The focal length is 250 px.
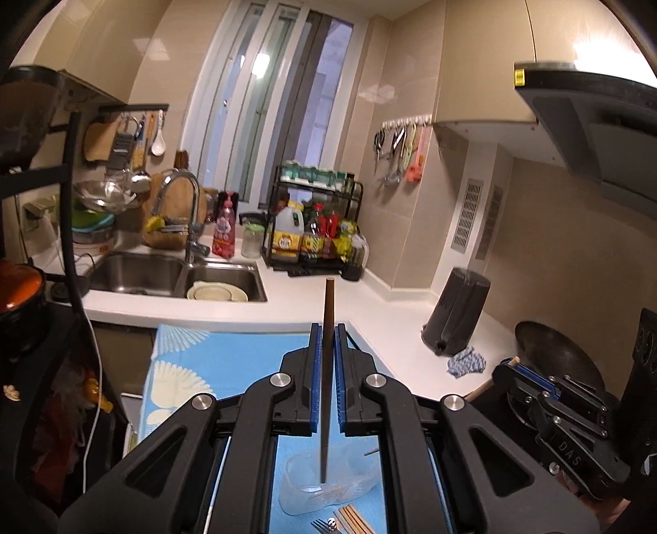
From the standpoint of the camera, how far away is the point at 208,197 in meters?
1.01

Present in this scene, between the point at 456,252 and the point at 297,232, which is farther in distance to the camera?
the point at 297,232

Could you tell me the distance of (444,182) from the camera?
855 millimetres

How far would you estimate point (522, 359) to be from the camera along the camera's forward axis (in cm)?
41.6

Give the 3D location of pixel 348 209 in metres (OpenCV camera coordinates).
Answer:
(0.093, -0.283, 1.222)

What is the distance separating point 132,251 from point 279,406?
3.796 ft

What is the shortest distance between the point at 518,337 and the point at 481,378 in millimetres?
176

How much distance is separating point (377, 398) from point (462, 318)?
65.2 cm

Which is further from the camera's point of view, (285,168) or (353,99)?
(353,99)

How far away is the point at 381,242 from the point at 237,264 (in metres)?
0.61

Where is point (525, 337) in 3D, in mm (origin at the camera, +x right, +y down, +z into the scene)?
(517, 185, 499)

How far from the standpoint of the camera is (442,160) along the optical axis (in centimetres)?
81.6

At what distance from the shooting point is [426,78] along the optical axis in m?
0.74

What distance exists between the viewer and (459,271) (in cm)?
64.6

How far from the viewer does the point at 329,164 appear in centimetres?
123.1

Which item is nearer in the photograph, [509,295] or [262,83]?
[509,295]

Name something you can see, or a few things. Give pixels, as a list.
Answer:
- dark chopstick [327,369]
- clear plastic container [328,488]

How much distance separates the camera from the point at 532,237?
725mm
